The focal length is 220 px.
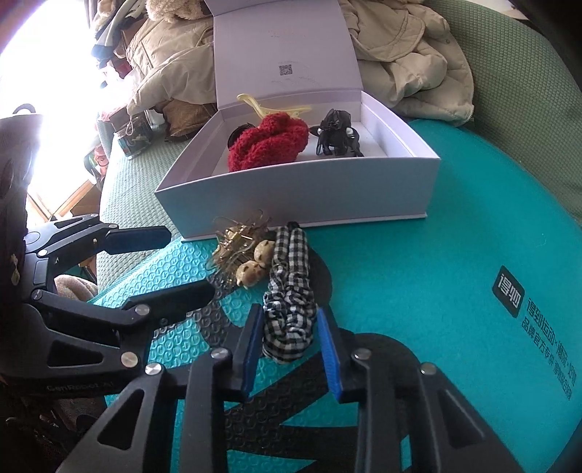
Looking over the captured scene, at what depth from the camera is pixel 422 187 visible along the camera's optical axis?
0.484ft

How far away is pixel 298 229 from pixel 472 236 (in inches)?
6.49

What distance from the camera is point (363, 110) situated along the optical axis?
273mm

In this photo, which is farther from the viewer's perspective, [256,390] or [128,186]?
[128,186]

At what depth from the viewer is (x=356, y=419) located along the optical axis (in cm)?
10.0

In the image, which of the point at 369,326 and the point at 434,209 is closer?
the point at 369,326

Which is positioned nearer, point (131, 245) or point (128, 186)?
point (131, 245)

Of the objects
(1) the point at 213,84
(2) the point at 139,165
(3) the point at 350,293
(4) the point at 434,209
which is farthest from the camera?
(2) the point at 139,165

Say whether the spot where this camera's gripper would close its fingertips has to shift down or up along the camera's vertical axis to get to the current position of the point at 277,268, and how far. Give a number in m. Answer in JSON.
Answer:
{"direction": "up", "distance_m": 0.026}

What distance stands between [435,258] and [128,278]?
0.927 ft

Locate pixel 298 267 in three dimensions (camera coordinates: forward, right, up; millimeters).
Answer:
(141, 6, -10)

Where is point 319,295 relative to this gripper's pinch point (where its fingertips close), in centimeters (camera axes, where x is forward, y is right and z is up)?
(2.2, 2.0, 0.6)

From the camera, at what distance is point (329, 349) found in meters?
0.09

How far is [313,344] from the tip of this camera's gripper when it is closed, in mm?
27

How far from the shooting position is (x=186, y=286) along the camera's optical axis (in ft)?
0.37

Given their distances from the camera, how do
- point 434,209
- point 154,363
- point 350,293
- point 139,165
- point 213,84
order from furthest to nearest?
point 139,165 > point 213,84 > point 434,209 > point 350,293 > point 154,363

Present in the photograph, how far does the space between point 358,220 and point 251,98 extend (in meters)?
0.24

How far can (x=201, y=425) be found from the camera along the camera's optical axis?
0.04 metres

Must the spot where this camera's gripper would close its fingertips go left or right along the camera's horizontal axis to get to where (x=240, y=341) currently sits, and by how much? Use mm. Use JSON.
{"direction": "left", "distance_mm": 22}

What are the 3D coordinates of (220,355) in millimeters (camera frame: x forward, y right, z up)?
(75, -26, -39)

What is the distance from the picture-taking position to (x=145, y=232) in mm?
142

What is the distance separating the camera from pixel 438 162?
12.8 cm

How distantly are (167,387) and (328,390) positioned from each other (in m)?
0.09

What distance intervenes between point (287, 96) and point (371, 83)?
145mm

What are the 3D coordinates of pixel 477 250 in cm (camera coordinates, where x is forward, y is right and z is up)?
(14.7, 16.9, 0.1)

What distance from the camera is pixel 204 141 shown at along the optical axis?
0.790ft

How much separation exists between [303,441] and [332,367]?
0.07 metres
